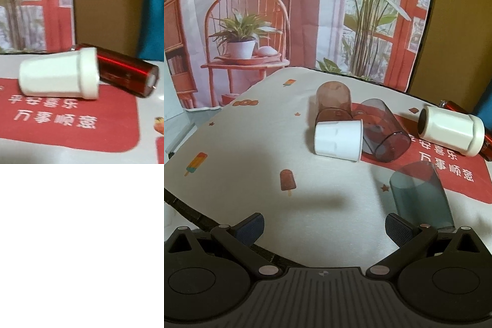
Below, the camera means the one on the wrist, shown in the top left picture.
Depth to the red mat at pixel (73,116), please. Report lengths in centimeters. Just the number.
33.0
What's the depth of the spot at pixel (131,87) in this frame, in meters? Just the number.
0.371
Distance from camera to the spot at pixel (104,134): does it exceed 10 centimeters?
yes
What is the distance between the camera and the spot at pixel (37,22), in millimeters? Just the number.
731
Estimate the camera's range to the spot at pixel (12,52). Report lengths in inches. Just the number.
31.2
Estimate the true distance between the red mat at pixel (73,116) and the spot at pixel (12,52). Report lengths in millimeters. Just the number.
562
